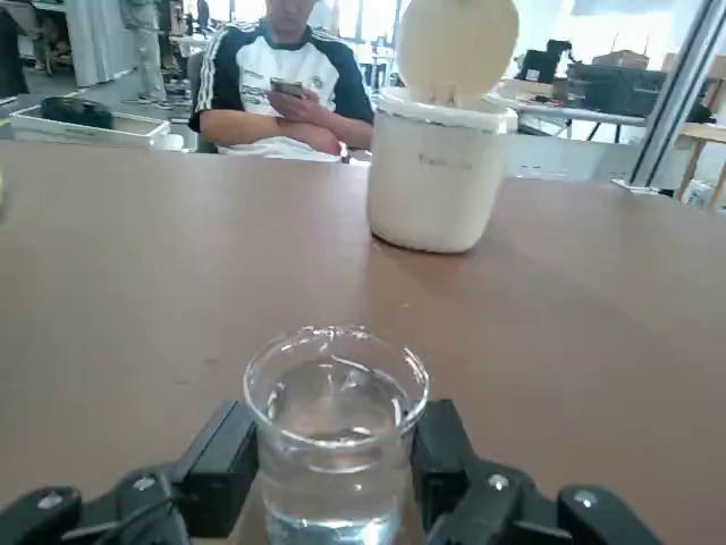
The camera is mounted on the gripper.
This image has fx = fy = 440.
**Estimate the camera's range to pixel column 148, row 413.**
8.6 in.

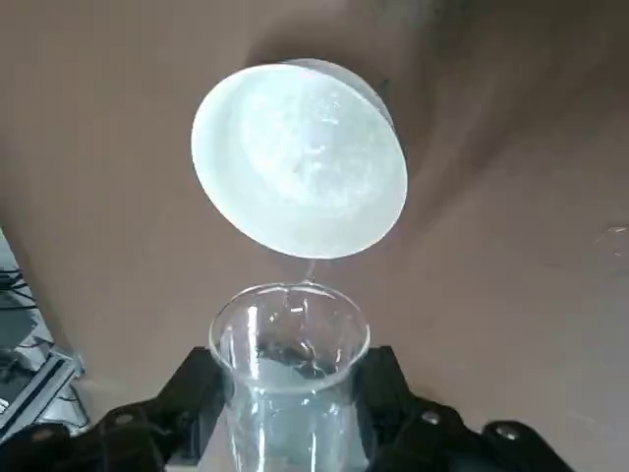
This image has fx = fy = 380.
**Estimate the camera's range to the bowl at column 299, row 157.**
8.7 in.

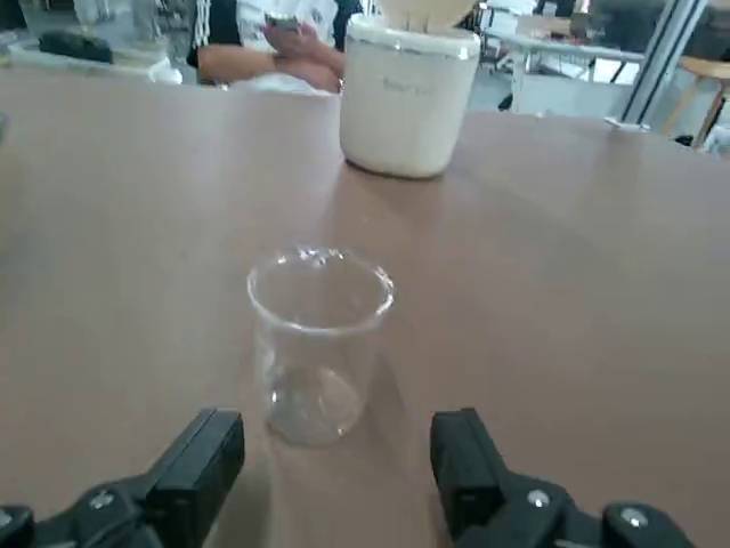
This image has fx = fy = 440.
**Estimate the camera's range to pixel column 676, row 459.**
8.5 in.

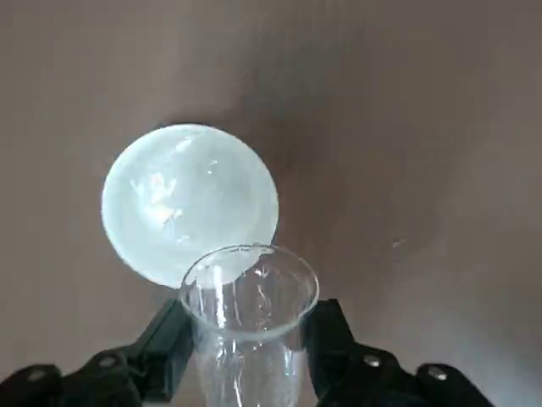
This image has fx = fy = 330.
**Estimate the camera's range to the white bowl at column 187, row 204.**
9.7 in.

